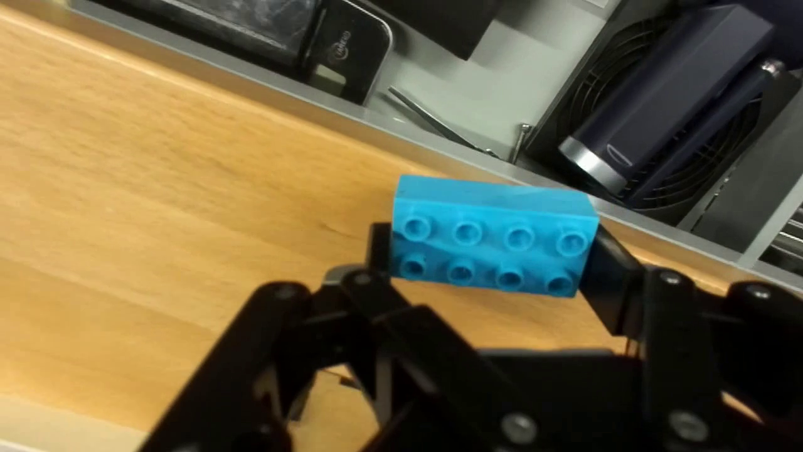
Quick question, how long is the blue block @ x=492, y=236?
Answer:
close to 2.5 inches
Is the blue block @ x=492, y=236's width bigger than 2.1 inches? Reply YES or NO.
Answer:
NO
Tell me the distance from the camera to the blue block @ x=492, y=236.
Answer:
It's about 5.9 inches away.
